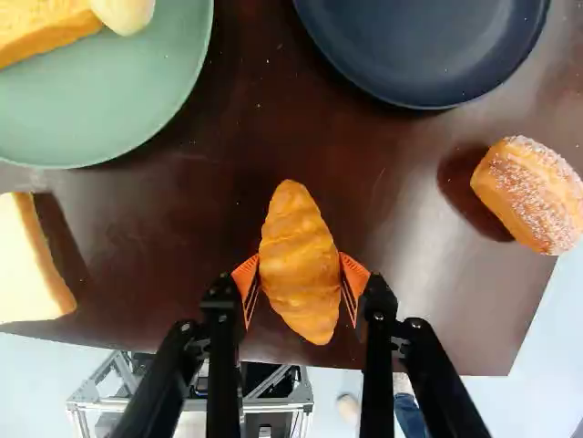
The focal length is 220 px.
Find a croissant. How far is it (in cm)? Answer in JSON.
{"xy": [300, 265], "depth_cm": 15.8}
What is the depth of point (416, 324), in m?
0.119
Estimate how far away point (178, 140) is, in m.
0.193
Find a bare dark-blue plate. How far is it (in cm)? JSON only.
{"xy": [423, 55], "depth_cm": 19.7}
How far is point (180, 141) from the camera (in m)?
0.193
